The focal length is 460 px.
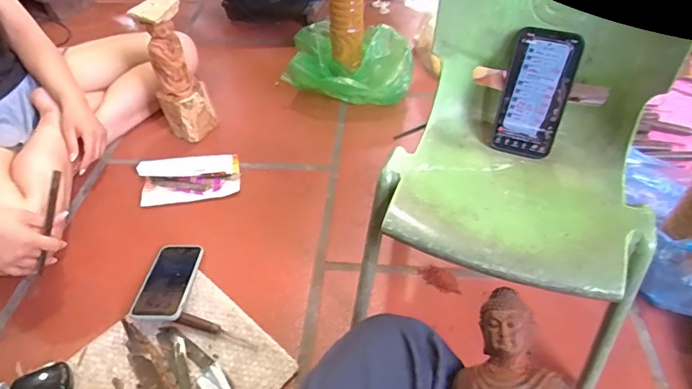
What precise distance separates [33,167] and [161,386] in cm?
44.9

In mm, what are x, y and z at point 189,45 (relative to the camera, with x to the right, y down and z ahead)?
(-376, -357, 1098)

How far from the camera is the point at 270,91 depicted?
113.4 centimetres

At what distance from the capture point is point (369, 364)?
470 mm

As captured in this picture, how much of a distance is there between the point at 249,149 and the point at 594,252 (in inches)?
28.52

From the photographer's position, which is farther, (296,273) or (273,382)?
(296,273)

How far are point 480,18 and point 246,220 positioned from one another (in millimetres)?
545

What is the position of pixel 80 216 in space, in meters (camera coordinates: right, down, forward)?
(-0.511, 0.042, 0.884)

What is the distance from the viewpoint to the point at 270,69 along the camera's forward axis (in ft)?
3.889

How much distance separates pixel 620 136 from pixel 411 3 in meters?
0.716

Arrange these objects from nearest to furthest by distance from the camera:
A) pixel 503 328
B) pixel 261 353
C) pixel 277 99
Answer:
pixel 503 328, pixel 261 353, pixel 277 99

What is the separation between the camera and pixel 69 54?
102.8cm

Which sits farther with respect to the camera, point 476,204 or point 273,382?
point 273,382

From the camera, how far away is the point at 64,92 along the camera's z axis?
0.912 metres

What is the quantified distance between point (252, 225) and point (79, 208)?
0.350 m

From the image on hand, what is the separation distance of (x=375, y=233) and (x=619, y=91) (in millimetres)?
351

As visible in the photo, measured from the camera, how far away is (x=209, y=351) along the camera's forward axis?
698 millimetres

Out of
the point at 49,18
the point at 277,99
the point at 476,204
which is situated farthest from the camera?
the point at 49,18

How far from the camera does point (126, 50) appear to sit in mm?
1070

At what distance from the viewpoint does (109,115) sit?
39.66 inches

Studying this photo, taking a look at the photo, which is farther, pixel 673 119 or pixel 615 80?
pixel 673 119

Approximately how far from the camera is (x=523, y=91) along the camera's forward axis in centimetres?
59.2

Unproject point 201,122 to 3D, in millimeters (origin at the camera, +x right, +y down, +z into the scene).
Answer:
(-313, -156, 994)
